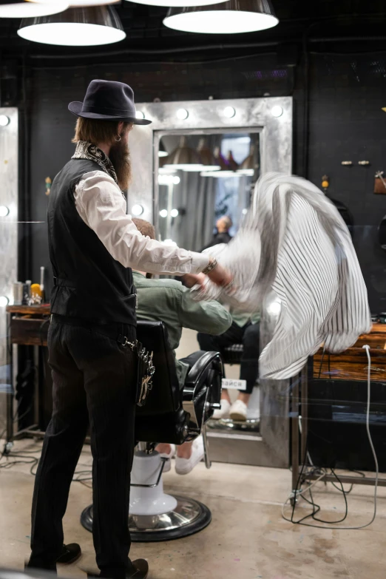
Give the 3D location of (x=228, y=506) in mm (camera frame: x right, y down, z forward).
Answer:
(149, 919, 2986)

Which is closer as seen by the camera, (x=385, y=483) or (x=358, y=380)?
(x=358, y=380)

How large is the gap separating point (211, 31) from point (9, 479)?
219cm

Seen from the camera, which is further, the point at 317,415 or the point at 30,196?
the point at 30,196

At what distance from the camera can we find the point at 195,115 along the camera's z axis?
3092 mm

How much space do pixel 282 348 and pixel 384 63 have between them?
103 centimetres

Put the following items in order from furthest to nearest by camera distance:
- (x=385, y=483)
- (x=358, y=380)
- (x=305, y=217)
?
1. (x=385, y=483)
2. (x=358, y=380)
3. (x=305, y=217)

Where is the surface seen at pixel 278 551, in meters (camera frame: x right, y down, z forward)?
(0.31, 0.94, 2.51)

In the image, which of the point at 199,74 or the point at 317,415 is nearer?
the point at 317,415

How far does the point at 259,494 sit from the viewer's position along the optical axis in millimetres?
3102

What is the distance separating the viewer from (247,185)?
3090 millimetres

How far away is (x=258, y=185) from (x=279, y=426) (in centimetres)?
158

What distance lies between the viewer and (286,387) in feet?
9.27

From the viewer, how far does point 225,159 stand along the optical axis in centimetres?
318

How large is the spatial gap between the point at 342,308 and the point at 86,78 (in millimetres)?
1741

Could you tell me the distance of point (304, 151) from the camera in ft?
8.95

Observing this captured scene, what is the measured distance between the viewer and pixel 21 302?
11.0 ft

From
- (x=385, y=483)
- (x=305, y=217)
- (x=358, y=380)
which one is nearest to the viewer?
(x=305, y=217)

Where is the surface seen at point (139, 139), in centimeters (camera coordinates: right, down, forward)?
(-24, -67, 312)

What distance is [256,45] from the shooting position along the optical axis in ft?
9.49

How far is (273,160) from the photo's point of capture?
2990 mm

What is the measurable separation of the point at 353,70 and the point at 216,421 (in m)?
1.76

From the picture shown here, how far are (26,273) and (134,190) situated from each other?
66 cm
